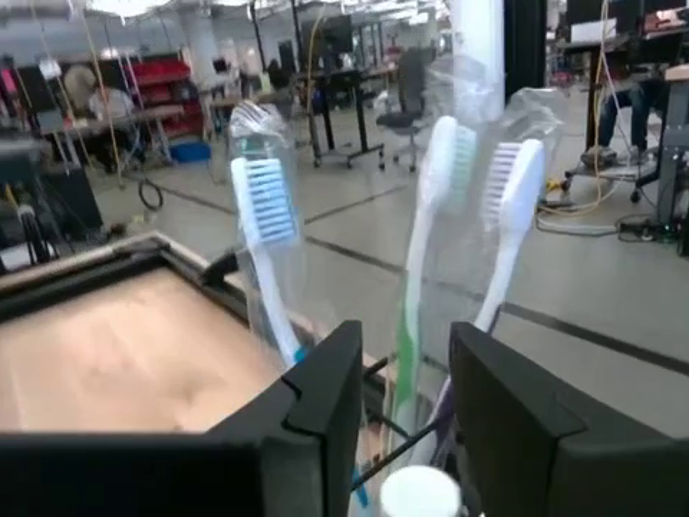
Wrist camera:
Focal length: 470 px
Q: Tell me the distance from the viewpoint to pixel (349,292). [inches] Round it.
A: ~92 in
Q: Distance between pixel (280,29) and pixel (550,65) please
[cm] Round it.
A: ~343 cm
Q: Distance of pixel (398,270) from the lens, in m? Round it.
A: ~2.50 m
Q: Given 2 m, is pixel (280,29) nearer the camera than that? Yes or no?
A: No
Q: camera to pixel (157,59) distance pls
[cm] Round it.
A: ~573 cm
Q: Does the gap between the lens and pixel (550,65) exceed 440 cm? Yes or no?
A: Yes
